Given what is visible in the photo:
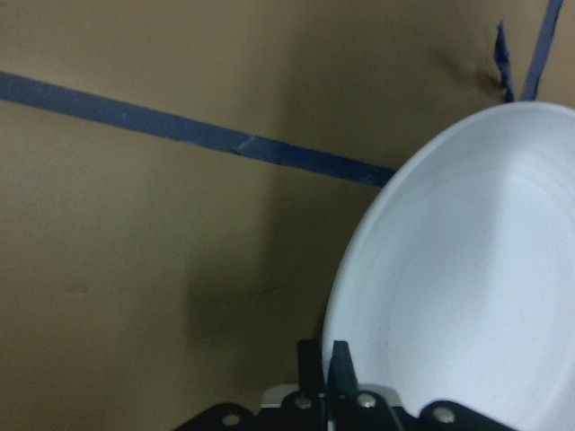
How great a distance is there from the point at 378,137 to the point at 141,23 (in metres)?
0.11

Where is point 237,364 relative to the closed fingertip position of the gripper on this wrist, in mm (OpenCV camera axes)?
(-37, 11, 35)

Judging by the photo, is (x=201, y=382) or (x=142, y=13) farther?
(x=201, y=382)

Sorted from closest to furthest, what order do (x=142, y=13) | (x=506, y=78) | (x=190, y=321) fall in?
1. (x=142, y=13)
2. (x=190, y=321)
3. (x=506, y=78)

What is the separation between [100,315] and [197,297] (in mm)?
40

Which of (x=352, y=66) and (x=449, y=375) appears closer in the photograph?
(x=352, y=66)

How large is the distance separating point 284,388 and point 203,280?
74 millimetres

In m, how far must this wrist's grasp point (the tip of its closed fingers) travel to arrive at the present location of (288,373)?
0.05

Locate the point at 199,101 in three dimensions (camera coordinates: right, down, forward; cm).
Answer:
(-3.7, -4.7, 17.0)

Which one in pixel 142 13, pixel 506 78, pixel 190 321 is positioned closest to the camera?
pixel 142 13

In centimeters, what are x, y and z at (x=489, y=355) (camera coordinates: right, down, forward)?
(10.7, 7.4, 22.3)

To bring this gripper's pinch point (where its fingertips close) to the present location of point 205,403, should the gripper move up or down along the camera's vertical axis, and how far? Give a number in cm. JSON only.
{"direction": "down", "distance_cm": 2.9}

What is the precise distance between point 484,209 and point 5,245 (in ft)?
0.70

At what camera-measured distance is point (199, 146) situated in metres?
0.17

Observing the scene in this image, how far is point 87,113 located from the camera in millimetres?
159

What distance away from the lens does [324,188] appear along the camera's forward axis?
0.19 m

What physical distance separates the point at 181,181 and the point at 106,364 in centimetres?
8.4

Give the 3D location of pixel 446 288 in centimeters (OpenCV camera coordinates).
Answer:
(8.0, 3.6, 21.2)

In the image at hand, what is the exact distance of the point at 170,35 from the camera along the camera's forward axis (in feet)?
0.54

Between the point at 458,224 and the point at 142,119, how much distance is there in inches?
6.07

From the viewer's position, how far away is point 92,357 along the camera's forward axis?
0.575 feet

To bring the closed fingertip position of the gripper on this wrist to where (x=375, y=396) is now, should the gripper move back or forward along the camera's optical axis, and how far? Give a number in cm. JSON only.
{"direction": "back", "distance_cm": 4.5}

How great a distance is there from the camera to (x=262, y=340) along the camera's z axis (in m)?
0.20

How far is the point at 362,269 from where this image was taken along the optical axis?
18.9 cm

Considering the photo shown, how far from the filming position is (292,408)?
0.365ft

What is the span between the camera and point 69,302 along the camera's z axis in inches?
6.66

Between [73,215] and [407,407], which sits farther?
[407,407]
